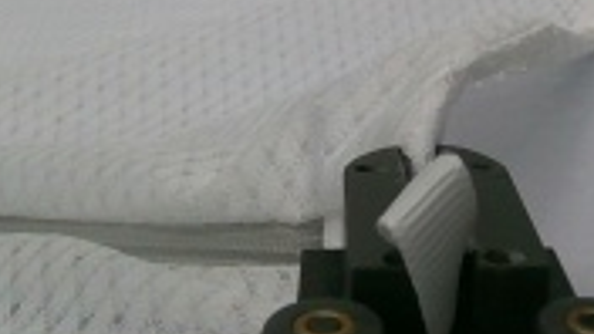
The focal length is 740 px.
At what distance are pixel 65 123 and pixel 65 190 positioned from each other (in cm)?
4.1

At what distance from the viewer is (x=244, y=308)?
7.33 inches

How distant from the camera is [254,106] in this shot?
0.801 ft

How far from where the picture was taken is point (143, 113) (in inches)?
10.01

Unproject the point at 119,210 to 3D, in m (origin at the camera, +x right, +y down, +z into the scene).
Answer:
(-0.051, 0.013, 0.221)

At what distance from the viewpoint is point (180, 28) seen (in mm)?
291

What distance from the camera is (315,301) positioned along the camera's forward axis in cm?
7.8

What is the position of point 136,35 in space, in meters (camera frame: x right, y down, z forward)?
(-0.061, -0.051, 0.294)

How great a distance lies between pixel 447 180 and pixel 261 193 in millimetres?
125

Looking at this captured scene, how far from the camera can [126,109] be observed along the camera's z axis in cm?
25.7

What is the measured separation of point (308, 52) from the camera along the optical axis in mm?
261

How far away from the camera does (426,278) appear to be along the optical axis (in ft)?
0.269

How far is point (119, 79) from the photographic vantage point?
27.2 cm

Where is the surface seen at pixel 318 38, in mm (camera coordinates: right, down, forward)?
(9, -46, 266)
